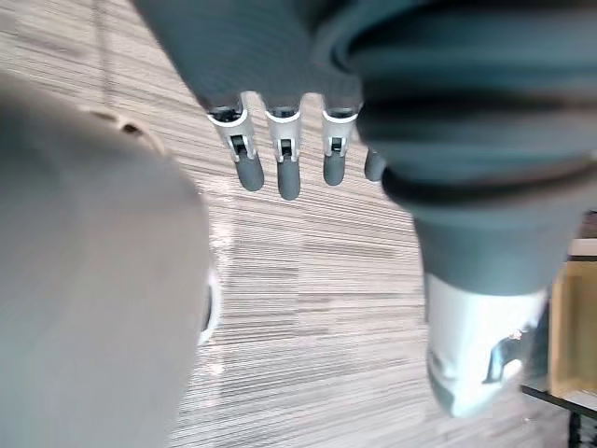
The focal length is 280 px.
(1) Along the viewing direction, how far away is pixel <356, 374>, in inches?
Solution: ~27.7 inches
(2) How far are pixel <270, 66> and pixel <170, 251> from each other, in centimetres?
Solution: ~8.2 centimetres
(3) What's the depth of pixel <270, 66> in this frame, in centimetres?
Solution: ~7.0 centimetres
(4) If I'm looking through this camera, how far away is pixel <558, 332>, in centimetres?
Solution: ~100.0 centimetres
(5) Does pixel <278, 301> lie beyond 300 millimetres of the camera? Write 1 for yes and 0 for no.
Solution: 1
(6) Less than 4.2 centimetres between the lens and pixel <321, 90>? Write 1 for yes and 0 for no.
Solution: 0
